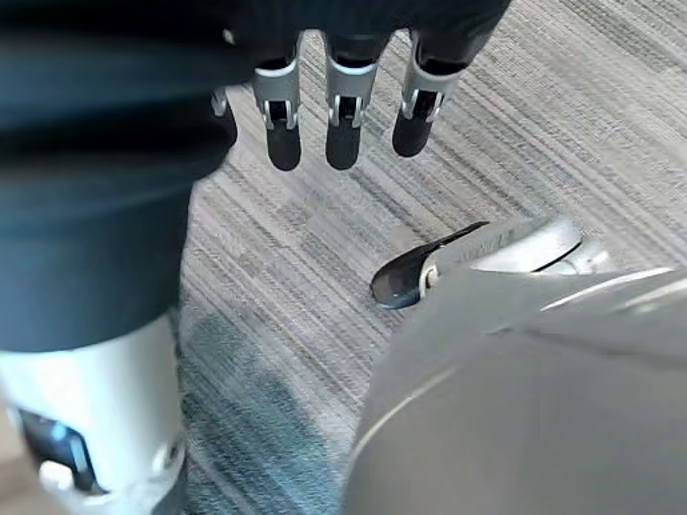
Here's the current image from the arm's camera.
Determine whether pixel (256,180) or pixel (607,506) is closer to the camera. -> pixel (607,506)
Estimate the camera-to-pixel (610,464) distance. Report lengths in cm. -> 10.9
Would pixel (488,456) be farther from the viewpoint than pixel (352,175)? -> No
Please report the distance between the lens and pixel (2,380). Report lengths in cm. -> 6.1
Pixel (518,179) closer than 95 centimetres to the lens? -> Yes
